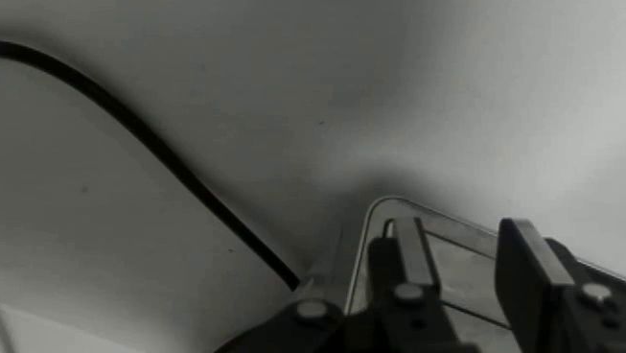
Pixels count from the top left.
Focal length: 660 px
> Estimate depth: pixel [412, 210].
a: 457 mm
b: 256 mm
b: 256 mm
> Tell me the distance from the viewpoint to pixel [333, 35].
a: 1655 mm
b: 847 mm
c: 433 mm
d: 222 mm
d: 222 mm
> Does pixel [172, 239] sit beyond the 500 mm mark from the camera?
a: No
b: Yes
a: No
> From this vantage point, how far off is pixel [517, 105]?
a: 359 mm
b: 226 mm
b: 226 mm
